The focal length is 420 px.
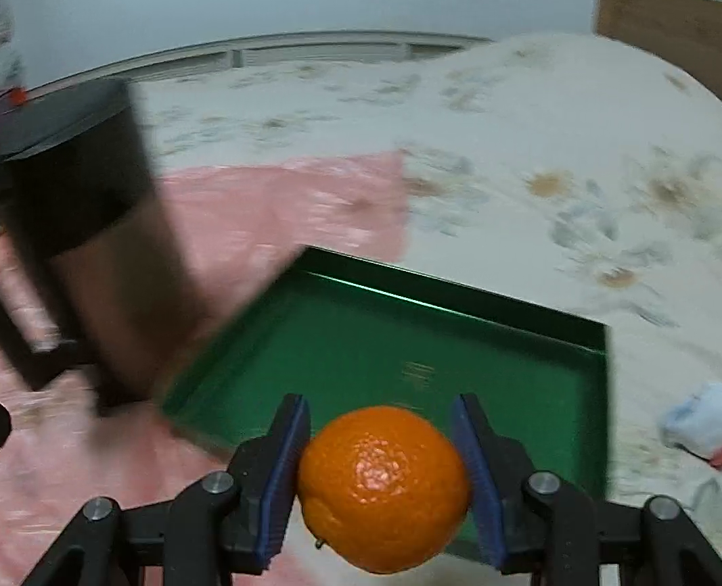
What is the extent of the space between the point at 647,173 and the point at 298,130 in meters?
0.621

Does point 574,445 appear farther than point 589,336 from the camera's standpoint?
No

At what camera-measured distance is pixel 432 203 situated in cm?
52.8

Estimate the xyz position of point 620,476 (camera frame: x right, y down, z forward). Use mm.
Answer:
(183, 132, 233)

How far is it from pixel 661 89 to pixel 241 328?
804mm

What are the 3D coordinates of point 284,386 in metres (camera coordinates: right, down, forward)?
(-0.059, 0.072, 0.310)

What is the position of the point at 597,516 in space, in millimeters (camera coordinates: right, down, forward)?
(48, 46, 66)

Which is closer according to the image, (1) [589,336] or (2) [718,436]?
(2) [718,436]

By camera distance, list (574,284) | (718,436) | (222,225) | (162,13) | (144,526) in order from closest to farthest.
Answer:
(144,526)
(718,436)
(574,284)
(222,225)
(162,13)

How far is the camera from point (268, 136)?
28.78 inches

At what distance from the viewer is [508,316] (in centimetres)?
35.3

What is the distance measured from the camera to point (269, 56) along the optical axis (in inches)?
67.50

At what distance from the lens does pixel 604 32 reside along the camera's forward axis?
1.177 meters

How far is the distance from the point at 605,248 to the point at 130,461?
0.528m

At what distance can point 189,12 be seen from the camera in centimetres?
151.0

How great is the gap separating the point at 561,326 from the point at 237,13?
194.8 centimetres

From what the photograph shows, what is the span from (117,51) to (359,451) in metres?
2.293

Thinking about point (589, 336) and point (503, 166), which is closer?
point (589, 336)

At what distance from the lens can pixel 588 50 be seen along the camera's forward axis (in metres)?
0.719

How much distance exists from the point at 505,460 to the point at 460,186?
1.726 feet

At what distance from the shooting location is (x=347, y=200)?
0.507 metres

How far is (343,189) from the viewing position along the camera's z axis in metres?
0.530

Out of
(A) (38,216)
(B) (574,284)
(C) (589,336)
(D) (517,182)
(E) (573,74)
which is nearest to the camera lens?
(A) (38,216)
